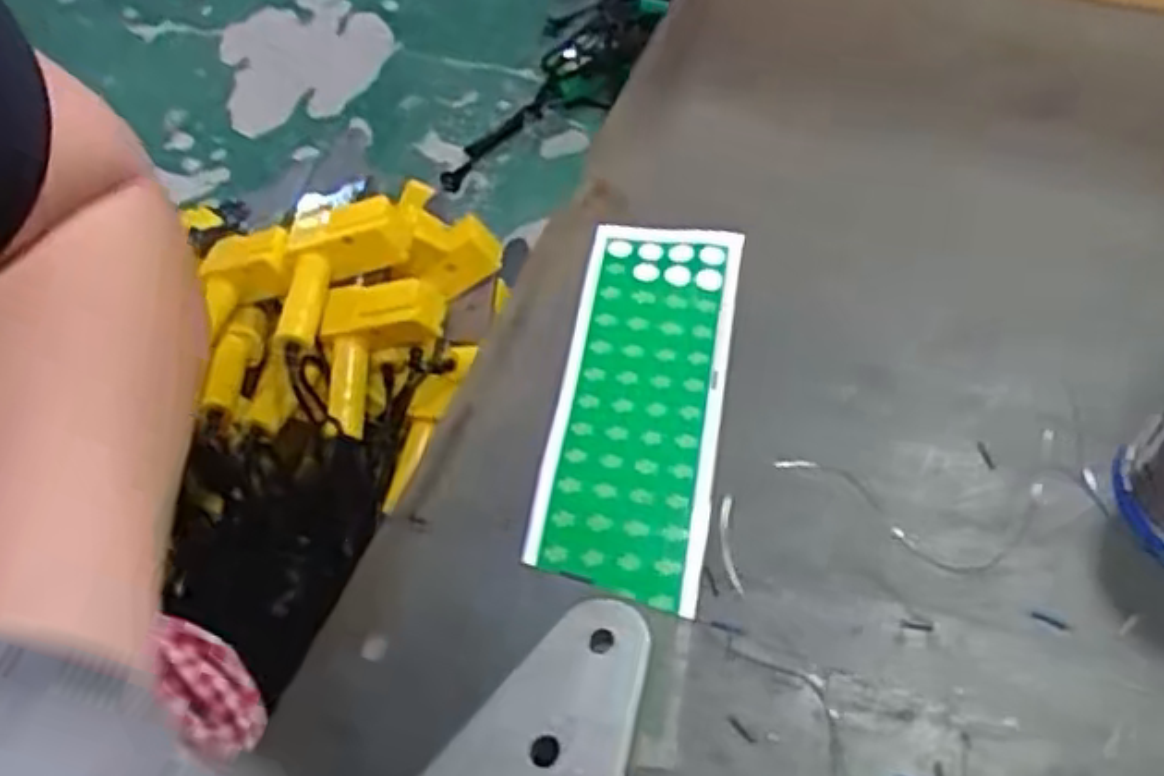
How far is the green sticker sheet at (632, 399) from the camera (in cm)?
40.4
